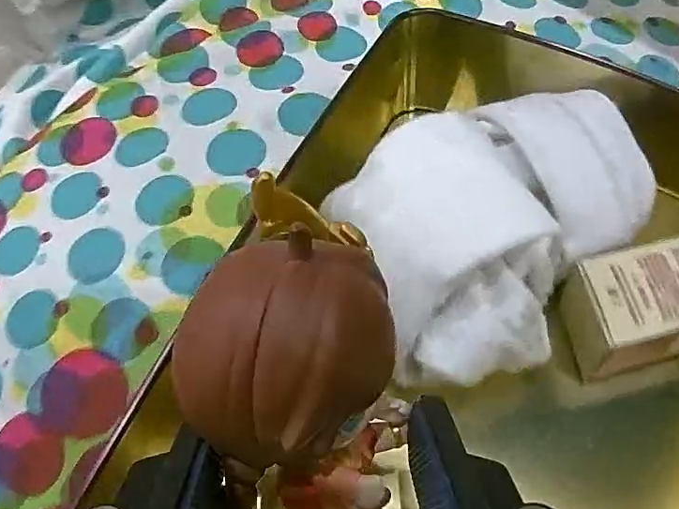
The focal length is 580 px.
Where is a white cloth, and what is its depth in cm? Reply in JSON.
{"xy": [478, 208], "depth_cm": 13.6}
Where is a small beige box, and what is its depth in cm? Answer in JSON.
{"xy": [656, 301], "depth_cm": 14.2}
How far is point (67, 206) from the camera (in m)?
0.222
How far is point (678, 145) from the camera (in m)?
0.173
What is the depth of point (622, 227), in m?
0.152
